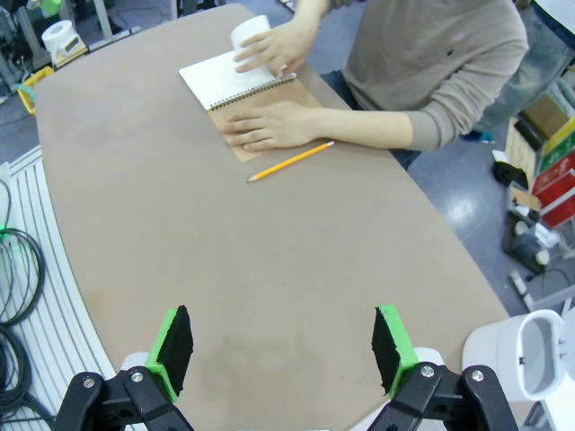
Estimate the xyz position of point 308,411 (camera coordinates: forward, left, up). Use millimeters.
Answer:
(407, -29, -265)

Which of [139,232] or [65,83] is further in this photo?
[65,83]

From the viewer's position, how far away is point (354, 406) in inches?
16.36

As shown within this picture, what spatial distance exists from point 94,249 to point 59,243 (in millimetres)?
231

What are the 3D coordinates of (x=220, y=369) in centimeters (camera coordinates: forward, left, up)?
(41.7, 9.3, -20.3)

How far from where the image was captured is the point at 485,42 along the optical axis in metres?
0.459

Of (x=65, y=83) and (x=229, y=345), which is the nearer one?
(x=229, y=345)

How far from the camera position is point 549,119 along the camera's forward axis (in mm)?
1926

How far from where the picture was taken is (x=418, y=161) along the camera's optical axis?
1.765 m

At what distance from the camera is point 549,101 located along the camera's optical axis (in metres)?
1.847

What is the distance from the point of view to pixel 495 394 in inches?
2.84

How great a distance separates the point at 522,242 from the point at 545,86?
35.31 inches

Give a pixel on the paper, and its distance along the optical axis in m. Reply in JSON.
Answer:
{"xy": [249, 32], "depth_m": 0.564}

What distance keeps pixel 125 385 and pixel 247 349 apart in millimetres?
370

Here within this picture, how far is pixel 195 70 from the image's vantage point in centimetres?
62.8

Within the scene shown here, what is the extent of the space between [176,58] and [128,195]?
0.355 metres

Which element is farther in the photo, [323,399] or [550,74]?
[550,74]

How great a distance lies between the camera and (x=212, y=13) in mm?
735
